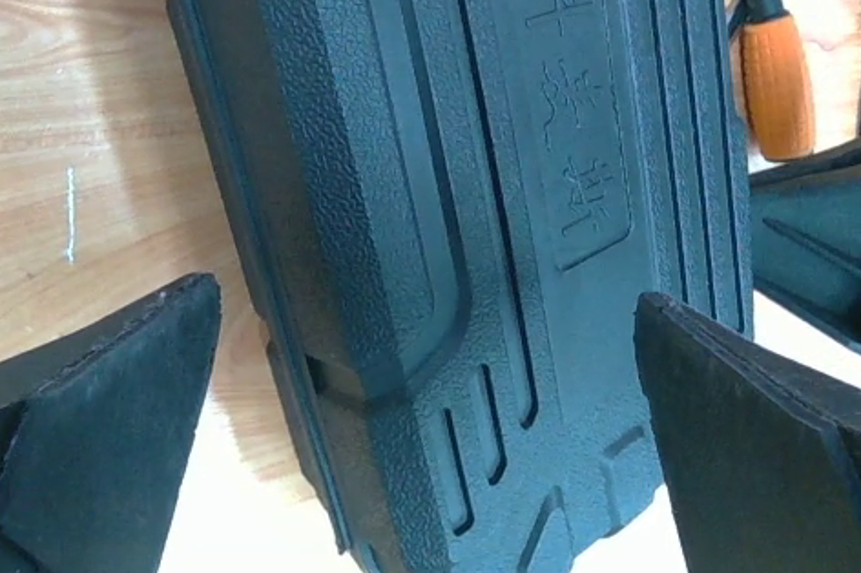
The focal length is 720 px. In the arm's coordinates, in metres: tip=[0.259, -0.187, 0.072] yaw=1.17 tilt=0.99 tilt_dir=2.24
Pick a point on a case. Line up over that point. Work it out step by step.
Case: pixel (446, 8)
Where the gripper would land: (423, 299)
Offset right in the image ≈ -0.001 m
Offset up in the image ≈ 0.059 m
Image right, in the arm's axes = (cos(yaw), sin(yaw)) = (cos(1.17), sin(1.17)) = (0.390, 0.921)
Image up, in the arm's axes = (-sin(yaw), cos(yaw)) = (-0.921, 0.390)
Move = offset right × image right + offset up × image up = -0.001 × (0.390, 0.921) + 0.059 × (-0.921, 0.390) = (-0.055, 0.022) m
New position = tip + move = (0.259, -0.187) + (-0.055, 0.022) = (0.204, -0.165) m
Distance to move = √((-0.055)² + 0.022²) = 0.059 m
Lined up before moving (within 0.02 m)? 0.059 ≥ 0.02, so no
